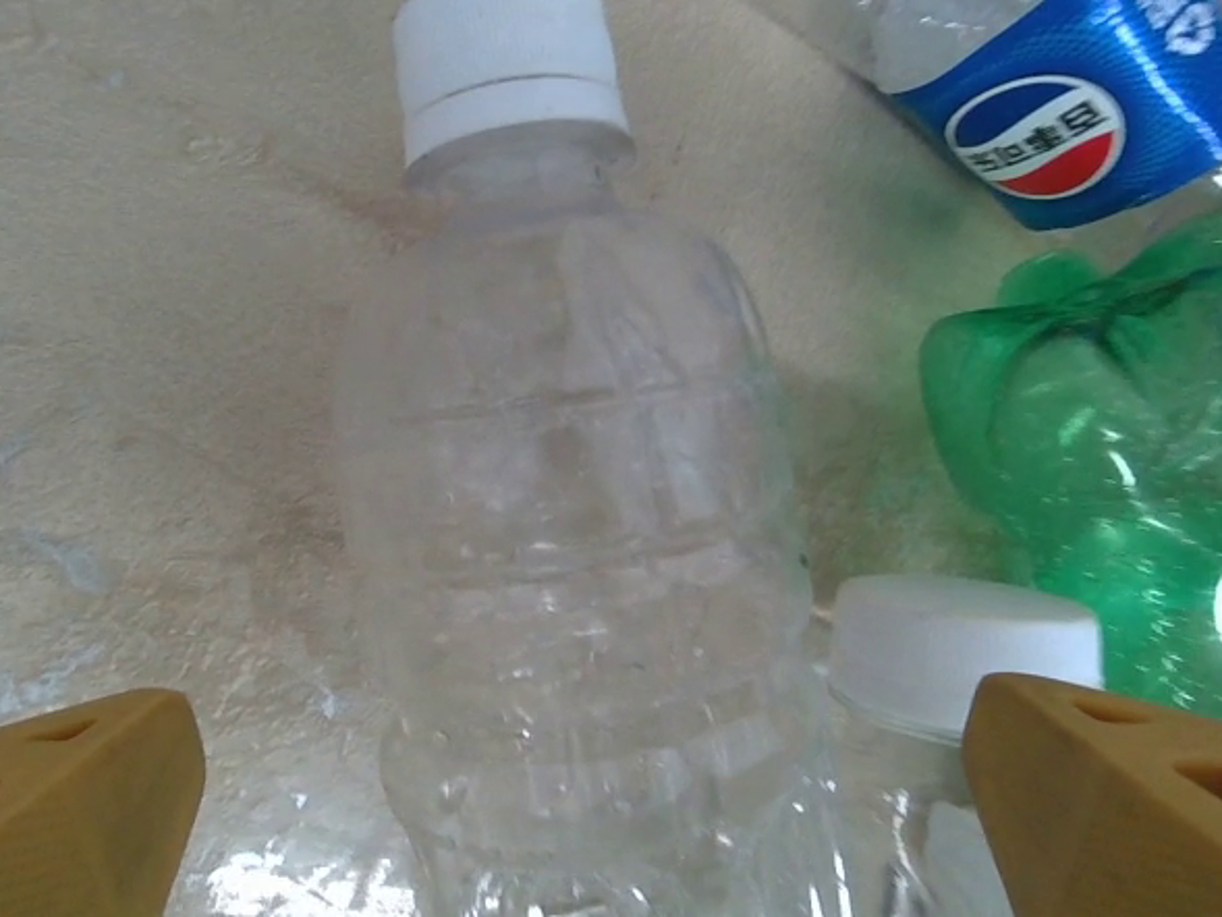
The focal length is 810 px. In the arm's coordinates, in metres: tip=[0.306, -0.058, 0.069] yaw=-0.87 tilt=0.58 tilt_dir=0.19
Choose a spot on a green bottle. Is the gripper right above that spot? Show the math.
Green bottle: at (1081, 397)
Going straight down, the gripper lands at: (489, 633)
Offset right in the picture ~ 0.082 m
Offset up in the picture ~ 0.040 m
Picture right, in the arm's axes = (cos(yaw), sin(yaw)) = (cos(-0.87), sin(-0.87)) = (0.645, -0.764)
Picture up, in the arm's axes = (-sin(yaw), cos(yaw)) = (0.764, 0.645)
Move = offset right * picture right + offset up * picture up = 0.082 * (0.645, -0.764) + 0.040 * (0.764, 0.645) = (0.083, -0.037) m
Target = tip + move = (0.306, -0.058) + (0.083, -0.037) = (0.389, -0.095) m
Length of the move = sqrt(0.083**2 + (-0.037)**2) = 0.091 m
Lined up (within 0.02 m)? 0.091 >= 0.02, so no
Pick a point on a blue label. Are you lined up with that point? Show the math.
Blue label: at (1100, 104)
Going straight down, the gripper lands at: (489, 633)
Offset right in the picture ~ 0.088 m
Offset up in the picture ~ 0.087 m
Picture right, in the arm's axes = (cos(yaw), sin(yaw)) = (cos(-0.87), sin(-0.87)) = (0.645, -0.764)
Picture up, in the arm's axes = (-sin(yaw), cos(yaw)) = (0.764, 0.645)
Move = offset right * picture right + offset up * picture up = 0.088 * (0.645, -0.764) + 0.087 * (0.764, 0.645) = (0.123, -0.011) m
Target = tip + move = (0.306, -0.058) + (0.123, -0.011) = (0.429, -0.069) m
Length of the move = sqrt(0.123**2 + (-0.011)**2) = 0.123 m
Lined up (within 0.02 m)? 0.123 >= 0.02, so no
